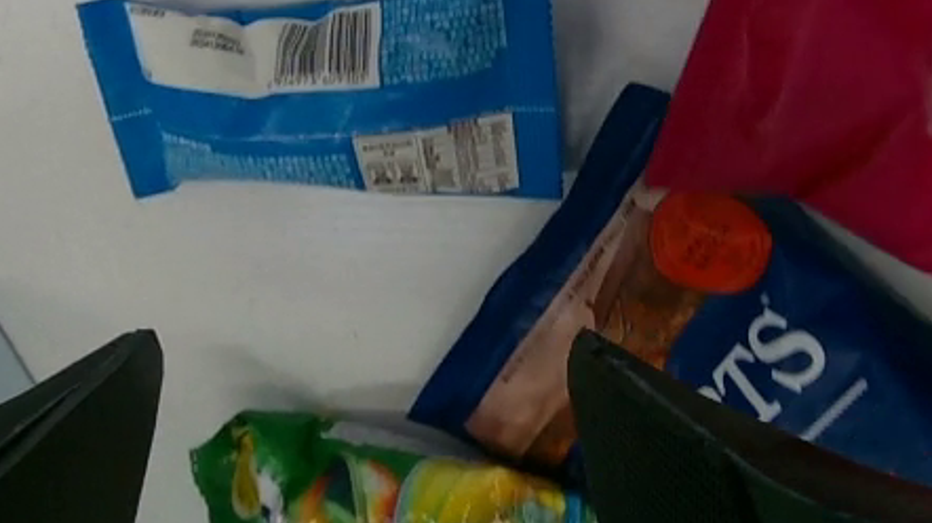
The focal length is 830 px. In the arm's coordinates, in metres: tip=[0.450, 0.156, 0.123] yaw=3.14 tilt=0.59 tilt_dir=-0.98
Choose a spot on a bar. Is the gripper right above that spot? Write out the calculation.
Bar: pixel (329, 83)
Where the gripper would land: (480, 175)
Offset right in the image ≈ -0.039 m
Offset up in the image ≈ 0.025 m
Image right, in the arm's axes = (cos(yaw), sin(yaw)) = (cos(3.14), sin(3.14)) = (-1.000, 0.002)
Image up, in the arm's axes = (-sin(yaw), cos(yaw)) = (-0.002, -1.000)
Move = offset right · image right + offset up · image up = -0.039 · (-1.000, 0.002) + 0.025 · (-0.002, -1.000) = (0.039, -0.025) m
New position = tip + move = (0.450, 0.156) + (0.039, -0.025) = (0.489, 0.131) m
Distance to move = √(0.039² + (-0.025)²) = 0.046 m
Lined up (within 0.02 m)? 0.046 ≥ 0.02, so no
